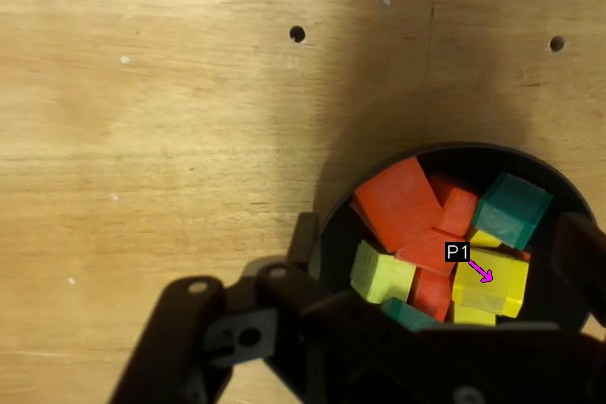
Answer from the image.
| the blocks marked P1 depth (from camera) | 26.6 cm |
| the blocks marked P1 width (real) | 4.2 cm |
